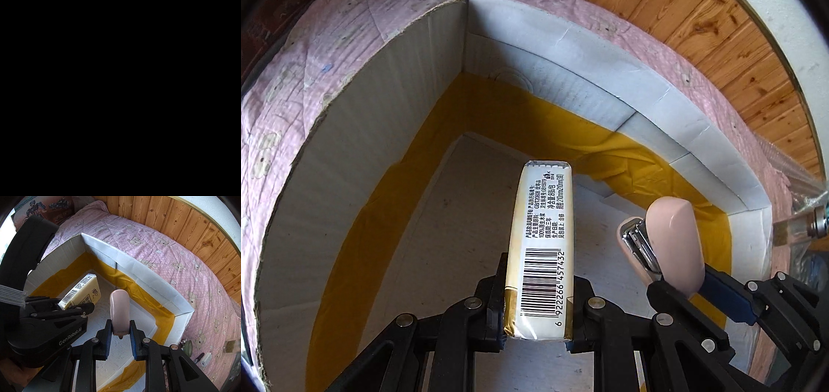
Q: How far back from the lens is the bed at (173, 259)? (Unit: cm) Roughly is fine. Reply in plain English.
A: Relative to the camera, the bed at (173, 259) sits at a depth of 28 centimeters.
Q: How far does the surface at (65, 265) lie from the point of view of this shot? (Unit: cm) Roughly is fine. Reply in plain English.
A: Looking through the camera, the surface at (65, 265) is about 16 centimeters away.
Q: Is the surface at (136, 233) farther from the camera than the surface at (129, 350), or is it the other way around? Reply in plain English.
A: Of the surface at (136, 233) and the surface at (129, 350), the more remote from the camera is the surface at (136, 233).
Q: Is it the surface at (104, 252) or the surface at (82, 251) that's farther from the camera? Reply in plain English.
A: Between the surface at (104, 252) and the surface at (82, 251), the one lying at greater depth is the surface at (82, 251).
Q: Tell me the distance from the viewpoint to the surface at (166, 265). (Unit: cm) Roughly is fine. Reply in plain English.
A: The distance from the camera to the surface at (166, 265) is 27 centimeters.
